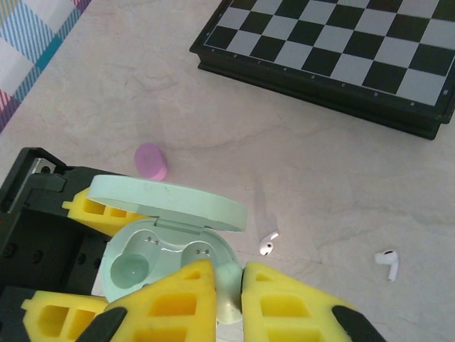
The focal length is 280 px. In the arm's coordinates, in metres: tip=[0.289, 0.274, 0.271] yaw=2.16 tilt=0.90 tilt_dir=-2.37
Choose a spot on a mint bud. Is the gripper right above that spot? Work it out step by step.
Mint bud: pixel (227, 295)
Where the gripper would land: (228, 277)
Error right in the image ≈ 0.002 m
Error up in the image ≈ -0.005 m
Image right, in the arm's axes = (cos(yaw), sin(yaw)) = (cos(2.16), sin(2.16)) = (-0.556, 0.831)
Image up, in the arm's axes = (-sin(yaw), cos(yaw)) = (-0.831, -0.556)
Move = error right × image right + error up × image up = 0.002 × (-0.556, 0.831) + (-0.005) × (-0.831, -0.556) = (0.003, 0.004) m
Goal = tip + move = (0.289, 0.274) + (0.003, 0.004) = (0.292, 0.278) m
Distance to move = √(0.003² + 0.004²) = 0.005 m
Lined up (within 0.02 m)? 0.005 < 0.02, so yes
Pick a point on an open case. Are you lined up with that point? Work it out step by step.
Open case: pixel (143, 257)
Where the gripper would land: (228, 277)
Error right in the image ≈ -0.033 m
Error up in the image ≈ 0.008 m
Image right, in the arm's axes = (cos(yaw), sin(yaw)) = (cos(2.16), sin(2.16)) = (-0.556, 0.831)
Image up, in the arm's axes = (-sin(yaw), cos(yaw)) = (-0.831, -0.556)
Move = error right × image right + error up × image up = -0.033 × (-0.556, 0.831) + 0.008 × (-0.831, -0.556) = (0.012, -0.032) m
Goal = tip + move = (0.289, 0.274) + (0.012, -0.032) = (0.301, 0.242) m
Distance to move = √(0.012² + (-0.032)²) = 0.034 m
Lined up (within 0.02 m)? 0.034 ≥ 0.02, so no
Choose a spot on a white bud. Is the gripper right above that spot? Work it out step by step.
White bud: pixel (268, 244)
Where the gripper would land: (228, 277)
Error right in the image ≈ -0.009 m (as if seen from straight overhead; perspective puts the point's pixel right of the landing spot)
Error up in the image ≈ 0.050 m
Image right, in the arm's axes = (cos(yaw), sin(yaw)) = (cos(2.16), sin(2.16)) = (-0.556, 0.831)
Image up, in the arm's axes = (-sin(yaw), cos(yaw)) = (-0.831, -0.556)
Move = error right × image right + error up × image up = -0.009 × (-0.556, 0.831) + 0.050 × (-0.831, -0.556) = (-0.037, -0.035) m
Goal = tip + move = (0.289, 0.274) + (-0.037, -0.035) = (0.252, 0.239) m
Distance to move = √((-0.037)² + (-0.035)²) = 0.051 m
Lined up (within 0.02 m)? 0.051 ≥ 0.02, so no
